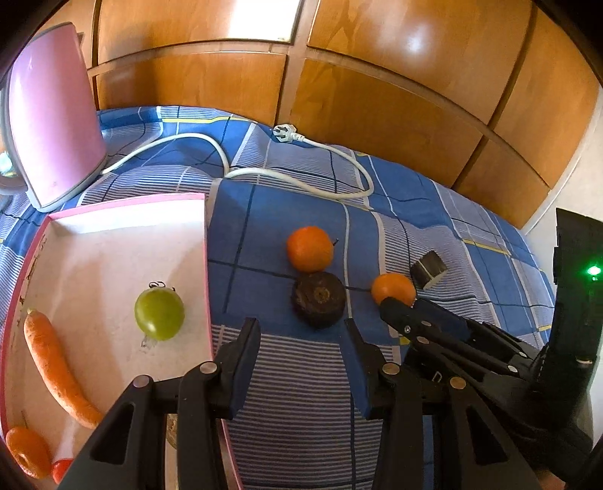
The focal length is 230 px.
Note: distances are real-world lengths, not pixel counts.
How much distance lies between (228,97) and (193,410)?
1.286 ft

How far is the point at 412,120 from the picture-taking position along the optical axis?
1.006ft

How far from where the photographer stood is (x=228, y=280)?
0.559 ft

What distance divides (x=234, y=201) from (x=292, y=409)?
0.579 feet

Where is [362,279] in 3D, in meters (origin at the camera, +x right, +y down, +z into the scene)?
(0.056, 0.015, 0.201)

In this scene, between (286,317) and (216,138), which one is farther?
(216,138)

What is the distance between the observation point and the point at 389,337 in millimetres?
171

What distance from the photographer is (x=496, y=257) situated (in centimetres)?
28.6

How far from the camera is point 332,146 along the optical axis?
0.329 metres

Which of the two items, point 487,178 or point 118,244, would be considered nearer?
point 118,244

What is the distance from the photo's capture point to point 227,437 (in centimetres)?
8.3

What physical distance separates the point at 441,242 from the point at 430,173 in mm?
222

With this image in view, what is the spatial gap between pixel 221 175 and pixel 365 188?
183 millimetres

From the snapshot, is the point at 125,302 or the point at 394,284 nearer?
the point at 125,302

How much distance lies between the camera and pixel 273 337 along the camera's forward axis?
0.498 ft

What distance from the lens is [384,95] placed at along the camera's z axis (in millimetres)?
279

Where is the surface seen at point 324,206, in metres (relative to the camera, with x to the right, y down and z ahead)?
(0.025, -0.056, 0.227)

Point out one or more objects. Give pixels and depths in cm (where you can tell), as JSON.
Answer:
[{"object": "carrot", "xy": [57, 364]}, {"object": "dark round fruit", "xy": [319, 299], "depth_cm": 15.7}, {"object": "pink tray", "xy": [201, 264]}, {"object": "green fruit", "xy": [159, 314], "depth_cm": 11.3}]
